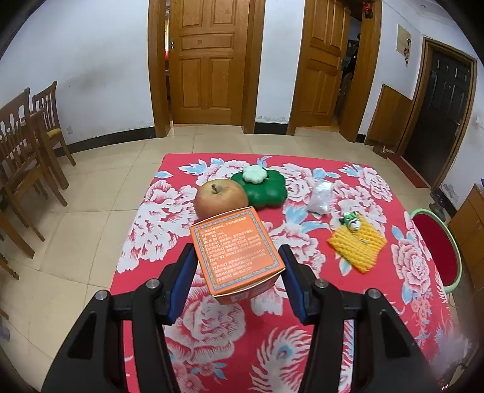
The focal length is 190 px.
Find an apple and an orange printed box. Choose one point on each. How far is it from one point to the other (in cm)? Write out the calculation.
Apple: at (221, 196), depth ≈ 21.9 cm
Orange printed box: at (233, 242), depth ≈ 10.7 cm
Offset in the image plane ≈ 3.4 cm
Depth offset = 21.9 - 10.7 = 11.2 cm
Total distance = √(offset in the image plane² + depth offset²) = √(3.4² + 11.2²) = 11.7 cm
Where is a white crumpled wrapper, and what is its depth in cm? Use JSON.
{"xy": [321, 201], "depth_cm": 27.2}
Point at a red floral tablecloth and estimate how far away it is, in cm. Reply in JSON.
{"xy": [212, 326], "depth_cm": 15.9}
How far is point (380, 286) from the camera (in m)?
0.188
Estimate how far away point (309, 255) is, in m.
0.231
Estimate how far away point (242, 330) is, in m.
0.158
